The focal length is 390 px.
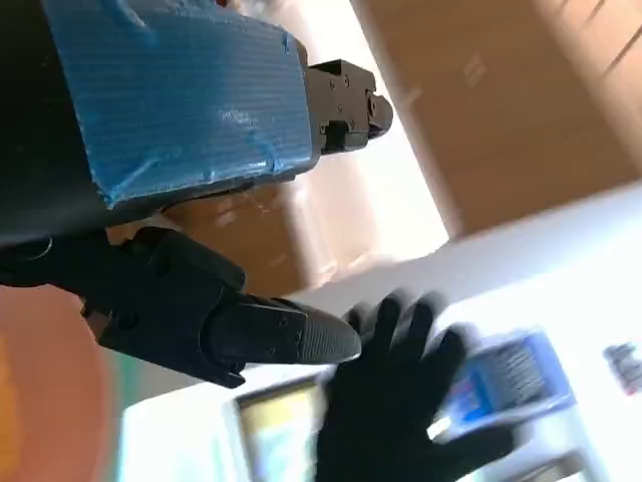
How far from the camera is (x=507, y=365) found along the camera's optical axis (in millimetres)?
1059

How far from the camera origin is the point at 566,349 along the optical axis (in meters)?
1.041

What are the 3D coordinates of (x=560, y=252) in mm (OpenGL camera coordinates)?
(585, -22, -948)

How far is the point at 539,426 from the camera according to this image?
40.11 inches

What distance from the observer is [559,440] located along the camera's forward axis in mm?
1017

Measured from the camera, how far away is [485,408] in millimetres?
1037

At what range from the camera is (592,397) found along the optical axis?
101.7 cm

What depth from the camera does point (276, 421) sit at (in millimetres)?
1059

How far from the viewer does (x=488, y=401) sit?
1.041 metres

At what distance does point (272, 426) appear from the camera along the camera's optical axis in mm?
1056
